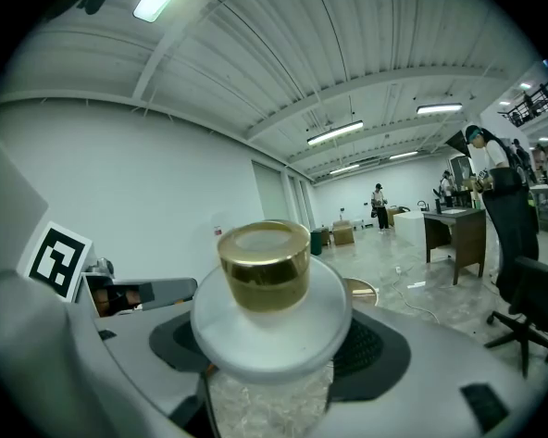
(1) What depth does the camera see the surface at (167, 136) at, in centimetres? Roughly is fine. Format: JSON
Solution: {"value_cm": 134}
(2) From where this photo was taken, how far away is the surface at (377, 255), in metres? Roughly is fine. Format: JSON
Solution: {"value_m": 2.35}
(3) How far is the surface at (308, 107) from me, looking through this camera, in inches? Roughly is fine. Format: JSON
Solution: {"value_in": 71}
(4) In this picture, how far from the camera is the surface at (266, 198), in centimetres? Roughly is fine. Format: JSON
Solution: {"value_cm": 318}
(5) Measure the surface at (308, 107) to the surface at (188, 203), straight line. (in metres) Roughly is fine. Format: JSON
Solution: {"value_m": 2.15}
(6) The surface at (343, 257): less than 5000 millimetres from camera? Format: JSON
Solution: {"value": true}
